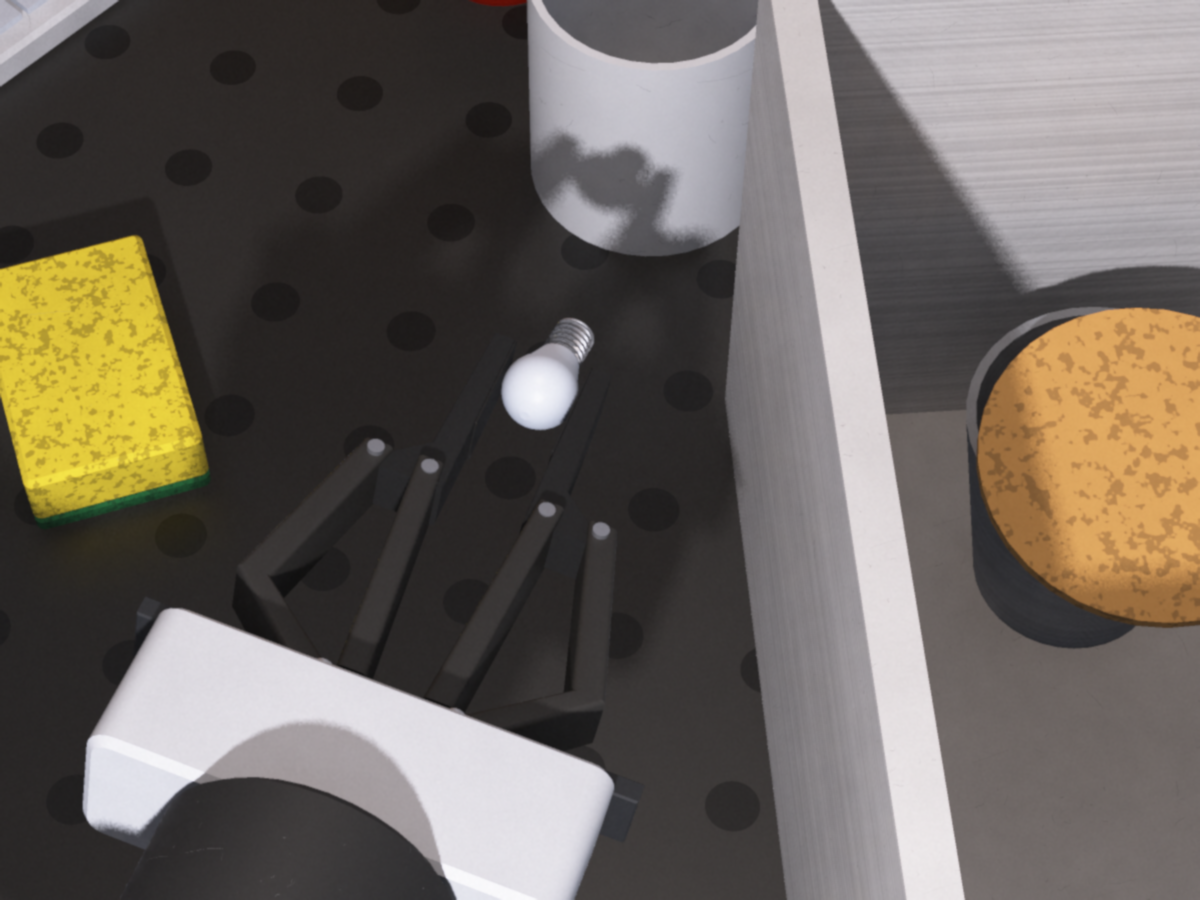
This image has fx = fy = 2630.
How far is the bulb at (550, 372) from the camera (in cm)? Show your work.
Physical size ≈ 1.7 cm
Edges: (519, 358), (577, 385)
Size in pixels = sqrt((577 - 519)^2 + (385 - 358)^2) = 64 px
Distance = focal length * physical size / size in pixels = 2630 * 1.7 / 64 = 69.9 cm
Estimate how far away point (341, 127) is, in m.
0.967
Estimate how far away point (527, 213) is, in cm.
94.6
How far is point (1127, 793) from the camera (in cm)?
81.8
